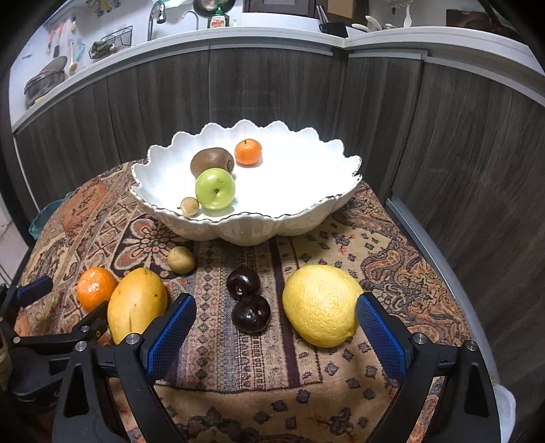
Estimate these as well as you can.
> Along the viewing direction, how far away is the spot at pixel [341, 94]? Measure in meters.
0.583 meters
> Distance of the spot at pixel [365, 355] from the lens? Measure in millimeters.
132 millimeters
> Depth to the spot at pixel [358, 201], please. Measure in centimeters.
28.8 centimeters
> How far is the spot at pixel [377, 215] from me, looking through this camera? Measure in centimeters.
26.4 centimeters
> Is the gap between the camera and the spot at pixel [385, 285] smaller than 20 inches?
yes
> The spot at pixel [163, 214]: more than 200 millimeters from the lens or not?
no
